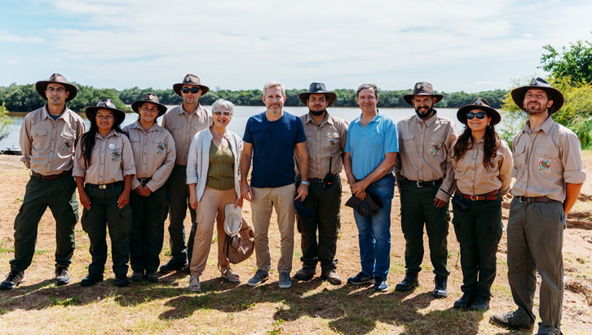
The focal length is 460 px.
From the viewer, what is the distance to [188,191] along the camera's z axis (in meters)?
5.67

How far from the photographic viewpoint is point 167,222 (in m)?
8.63

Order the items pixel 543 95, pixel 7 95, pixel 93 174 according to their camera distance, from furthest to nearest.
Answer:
pixel 7 95 → pixel 93 174 → pixel 543 95

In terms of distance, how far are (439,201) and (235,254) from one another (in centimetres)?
239

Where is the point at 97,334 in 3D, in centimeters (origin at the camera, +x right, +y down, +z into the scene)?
(-178, 150, 413)

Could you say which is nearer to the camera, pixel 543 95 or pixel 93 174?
pixel 543 95

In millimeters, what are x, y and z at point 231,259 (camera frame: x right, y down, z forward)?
(-766, 1088, 5453)

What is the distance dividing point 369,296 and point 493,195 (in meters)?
1.69

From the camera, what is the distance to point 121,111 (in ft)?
17.1

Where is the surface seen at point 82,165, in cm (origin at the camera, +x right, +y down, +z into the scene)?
(-234, -3, 506)

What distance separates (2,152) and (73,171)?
19.1 meters

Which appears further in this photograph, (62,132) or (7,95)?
(7,95)

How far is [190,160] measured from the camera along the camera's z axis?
5.09 metres

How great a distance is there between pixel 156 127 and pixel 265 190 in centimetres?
149

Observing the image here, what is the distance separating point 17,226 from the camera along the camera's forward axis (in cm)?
523

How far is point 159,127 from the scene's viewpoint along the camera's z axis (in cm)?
540

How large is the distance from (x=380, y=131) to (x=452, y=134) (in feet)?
2.46

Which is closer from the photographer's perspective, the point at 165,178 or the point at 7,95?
the point at 165,178

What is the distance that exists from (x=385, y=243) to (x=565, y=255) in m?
3.53

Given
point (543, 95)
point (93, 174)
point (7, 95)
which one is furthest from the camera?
point (7, 95)

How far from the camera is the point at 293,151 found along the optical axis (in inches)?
204

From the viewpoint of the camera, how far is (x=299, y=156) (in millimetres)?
5184

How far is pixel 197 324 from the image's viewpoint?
14.3ft
